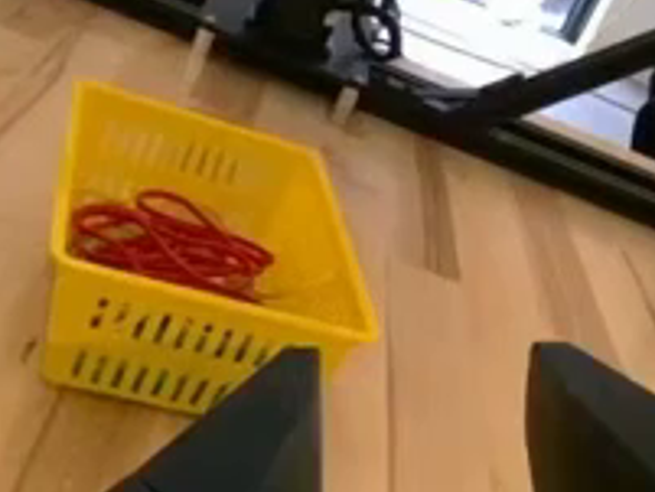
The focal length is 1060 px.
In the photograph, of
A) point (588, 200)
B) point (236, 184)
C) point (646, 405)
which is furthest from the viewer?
point (588, 200)

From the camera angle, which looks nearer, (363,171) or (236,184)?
(236,184)

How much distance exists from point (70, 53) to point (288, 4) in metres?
0.171

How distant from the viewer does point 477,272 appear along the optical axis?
1.930ft

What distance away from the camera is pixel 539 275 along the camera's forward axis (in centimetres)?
61.8

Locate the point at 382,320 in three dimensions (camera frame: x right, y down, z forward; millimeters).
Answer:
(26, 35, 497)

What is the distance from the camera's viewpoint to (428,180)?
2.237 ft

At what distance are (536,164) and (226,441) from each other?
2.337ft

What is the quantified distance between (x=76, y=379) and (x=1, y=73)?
265 millimetres

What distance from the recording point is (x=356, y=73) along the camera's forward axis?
743 mm

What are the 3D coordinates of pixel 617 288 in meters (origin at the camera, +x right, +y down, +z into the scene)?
(0.179, 0.026, 0.652)

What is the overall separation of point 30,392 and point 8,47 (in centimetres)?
30.6

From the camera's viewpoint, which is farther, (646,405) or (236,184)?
(236,184)

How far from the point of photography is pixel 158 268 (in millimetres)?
415

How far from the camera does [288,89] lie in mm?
727

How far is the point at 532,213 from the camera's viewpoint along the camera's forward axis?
0.709 meters

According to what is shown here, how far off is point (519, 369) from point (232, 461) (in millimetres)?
443

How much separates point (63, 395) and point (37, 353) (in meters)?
0.023

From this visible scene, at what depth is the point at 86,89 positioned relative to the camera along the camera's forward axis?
17.55 inches

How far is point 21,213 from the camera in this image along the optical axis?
17.85 inches

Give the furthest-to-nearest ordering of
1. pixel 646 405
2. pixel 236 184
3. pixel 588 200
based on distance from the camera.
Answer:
pixel 588 200, pixel 236 184, pixel 646 405

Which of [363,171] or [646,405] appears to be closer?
[646,405]

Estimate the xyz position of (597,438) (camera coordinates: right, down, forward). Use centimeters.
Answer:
(2.2, 1.5, 8.5)
